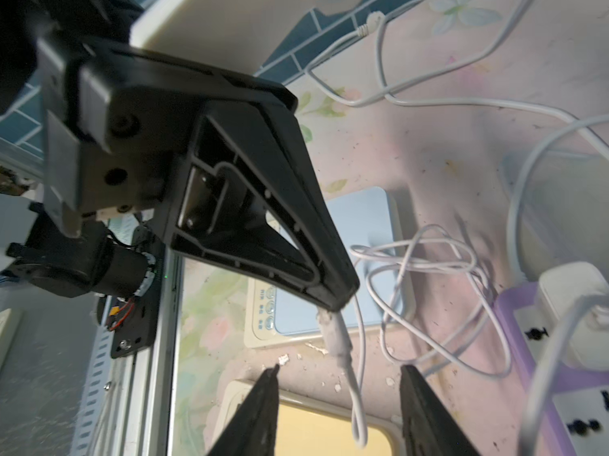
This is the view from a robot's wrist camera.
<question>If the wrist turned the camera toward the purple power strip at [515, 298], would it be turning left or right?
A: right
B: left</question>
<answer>A</answer>
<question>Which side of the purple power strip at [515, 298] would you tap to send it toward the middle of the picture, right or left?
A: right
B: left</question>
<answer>A</answer>
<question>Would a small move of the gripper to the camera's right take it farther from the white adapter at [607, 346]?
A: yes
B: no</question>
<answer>B</answer>
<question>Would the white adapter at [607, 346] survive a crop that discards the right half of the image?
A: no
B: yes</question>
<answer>A</answer>
